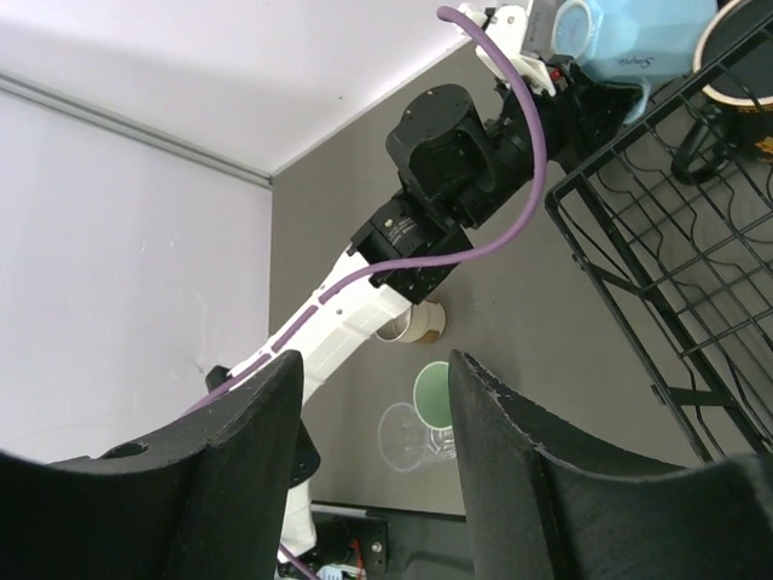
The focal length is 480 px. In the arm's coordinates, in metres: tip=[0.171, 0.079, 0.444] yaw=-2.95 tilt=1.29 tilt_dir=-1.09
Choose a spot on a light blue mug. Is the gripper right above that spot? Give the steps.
Light blue mug: at (621, 41)
Going straight down, the gripper lands at: (696, 411)
Error right in the image ~ 0.035 m, after correcting for the viewing angle (in raw pixels, the point is left of the landing spot)
Error up in the image ~ 0.273 m
Image right, in the arm's axes = (cos(yaw), sin(yaw)) = (cos(-2.95), sin(-2.95)) = (-0.982, -0.190)
Image up, in the arm's axes = (-sin(yaw), cos(yaw)) = (0.190, -0.982)
Move = error right * image right + error up * image up = 0.035 * (-0.982, -0.190) + 0.273 * (0.190, -0.982) = (0.018, -0.275) m
Target = tip + move = (0.171, 0.079) + (0.018, -0.275) = (0.189, -0.196) m
Distance to move = sqrt(0.018**2 + (-0.275)**2) = 0.276 m
Lined up (within 0.02 m)? 0.276 >= 0.02, so no
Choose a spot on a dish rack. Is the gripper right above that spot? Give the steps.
Dish rack: at (674, 254)
Going straight down, the gripper lands at: (696, 411)
Error right in the image ~ 0.008 m, after correcting for the viewing angle (in raw pixels, the point is left of the landing spot)
Error up in the image ~ 0.155 m
Image right, in the arm's axes = (cos(yaw), sin(yaw)) = (cos(-2.95), sin(-2.95)) = (-0.982, -0.190)
Image up, in the arm's axes = (-sin(yaw), cos(yaw)) = (0.190, -0.982)
Move = error right * image right + error up * image up = 0.008 * (-0.982, -0.190) + 0.155 * (0.190, -0.982) = (0.022, -0.154) m
Target = tip + move = (0.171, 0.079) + (0.022, -0.154) = (0.193, -0.075) m
Distance to move = sqrt(0.022**2 + (-0.154)**2) = 0.156 m
Lined up (within 0.02 m)? 0.156 >= 0.02, so no
